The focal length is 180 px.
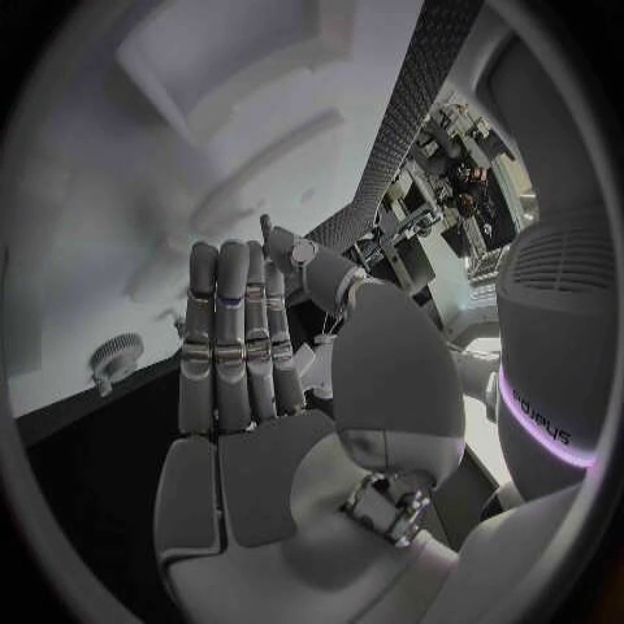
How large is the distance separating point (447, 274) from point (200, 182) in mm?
3742

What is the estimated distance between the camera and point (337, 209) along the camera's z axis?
238mm

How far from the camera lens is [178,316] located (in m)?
0.176

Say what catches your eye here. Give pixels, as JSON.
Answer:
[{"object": "gear", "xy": [117, 355]}]

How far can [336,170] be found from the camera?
144mm

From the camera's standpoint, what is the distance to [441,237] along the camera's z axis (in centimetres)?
239.4

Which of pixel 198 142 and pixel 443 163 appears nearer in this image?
pixel 198 142

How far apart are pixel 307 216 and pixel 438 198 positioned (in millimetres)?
2545

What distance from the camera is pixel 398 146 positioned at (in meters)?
0.168

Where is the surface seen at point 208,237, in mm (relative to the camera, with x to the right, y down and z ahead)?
(-73, -44, 113)

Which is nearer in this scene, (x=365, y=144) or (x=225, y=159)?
(x=225, y=159)

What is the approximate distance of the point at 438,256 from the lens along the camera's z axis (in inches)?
100.69

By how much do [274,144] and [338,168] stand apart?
0.272ft

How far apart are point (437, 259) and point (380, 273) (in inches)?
92.59

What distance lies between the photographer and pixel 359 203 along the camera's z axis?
27.9cm

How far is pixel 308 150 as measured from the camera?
0.331 ft

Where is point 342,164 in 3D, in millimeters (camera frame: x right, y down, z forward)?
(33, -111, 141)

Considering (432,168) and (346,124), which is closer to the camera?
(346,124)
